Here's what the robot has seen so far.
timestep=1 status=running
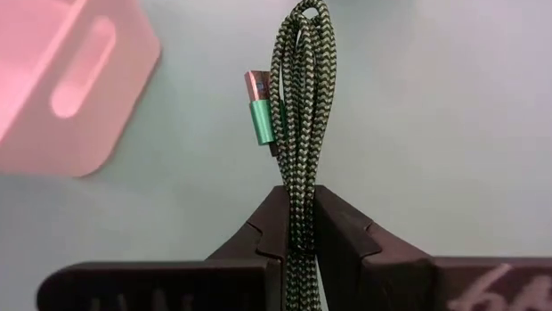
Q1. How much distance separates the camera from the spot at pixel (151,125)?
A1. 21.6 centimeters.

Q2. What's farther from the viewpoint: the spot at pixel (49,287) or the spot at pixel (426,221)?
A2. The spot at pixel (426,221).

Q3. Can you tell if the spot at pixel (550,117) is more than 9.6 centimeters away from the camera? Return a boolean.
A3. True

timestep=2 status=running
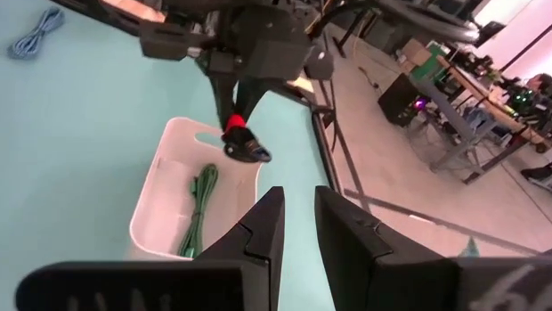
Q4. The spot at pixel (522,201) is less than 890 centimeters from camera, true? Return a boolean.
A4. True

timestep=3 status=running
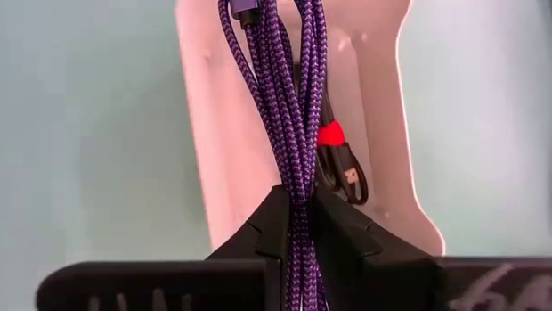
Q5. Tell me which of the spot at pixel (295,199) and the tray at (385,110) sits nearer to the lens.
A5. The spot at pixel (295,199).

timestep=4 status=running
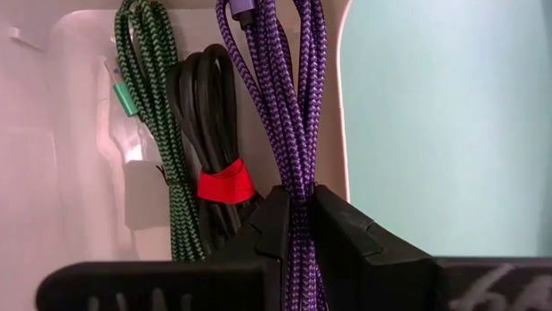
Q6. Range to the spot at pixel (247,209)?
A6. 14.1 centimeters.

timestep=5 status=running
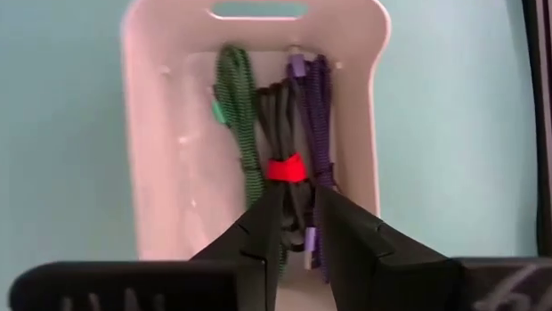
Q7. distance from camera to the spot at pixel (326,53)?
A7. 20.5 centimeters.

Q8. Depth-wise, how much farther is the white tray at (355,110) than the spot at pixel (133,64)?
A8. 4.4 centimeters.

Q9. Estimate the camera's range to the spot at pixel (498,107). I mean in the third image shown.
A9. 25.8 centimeters.

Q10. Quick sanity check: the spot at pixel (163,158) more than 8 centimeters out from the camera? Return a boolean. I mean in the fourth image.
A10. True

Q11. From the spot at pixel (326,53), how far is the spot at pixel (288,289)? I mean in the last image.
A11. 17.9 centimeters.

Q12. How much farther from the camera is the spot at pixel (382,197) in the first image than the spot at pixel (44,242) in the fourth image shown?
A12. 4.9 centimeters.

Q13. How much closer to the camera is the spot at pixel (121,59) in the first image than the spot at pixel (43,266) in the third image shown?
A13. 4.7 centimeters.

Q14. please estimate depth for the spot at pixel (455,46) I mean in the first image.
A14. 21.4 centimeters.

